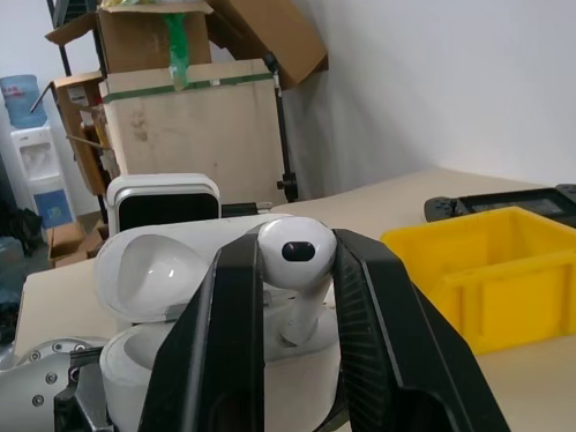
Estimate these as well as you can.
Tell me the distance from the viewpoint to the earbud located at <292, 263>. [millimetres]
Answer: It's roughly 93 millimetres from the lens.
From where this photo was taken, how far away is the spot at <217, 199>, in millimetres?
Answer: Maybe 188 millimetres.
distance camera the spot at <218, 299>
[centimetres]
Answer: Around 6.9 centimetres.
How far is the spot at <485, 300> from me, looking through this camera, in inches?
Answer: Depth: 13.6 inches.
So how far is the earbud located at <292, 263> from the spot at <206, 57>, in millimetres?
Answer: About 1088 millimetres apart.
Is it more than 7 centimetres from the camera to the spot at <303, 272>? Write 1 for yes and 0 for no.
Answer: 1
